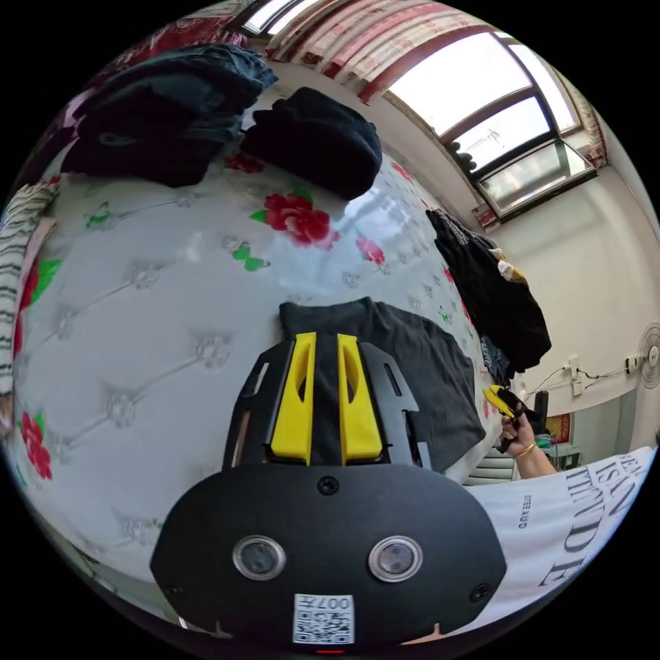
Input: The dark gray long sleeve located at (412,357) or pixel (495,282), farther from camera? Tell me briefly.
Output: Pixel (495,282) is further.
Input: For this image, determine the depth of pixel (255,304). Tell me briefly.
Output: I'd estimate 21.6 centimetres.
Input: Distance of pixel (215,351) from the lens? Tell me briefly.
Output: I'd say 17.7 centimetres.
Input: Does pixel (192,315) lie beyond 9.7 centimetres of the camera?
Output: Yes
Input: How much more depth does pixel (438,465) have than pixel (249,265)? Tell me briefly.
Output: Pixel (438,465) sits 8.1 centimetres further back.
Input: What's the z-distance of pixel (407,192) from the camera? Tell me briefly.
Output: It's 80.6 centimetres away.
Input: Please estimate how far pixel (215,351) lies from the dark gray long sleeve located at (412,357). Tell me briefly.
Output: Just about 31.3 centimetres.
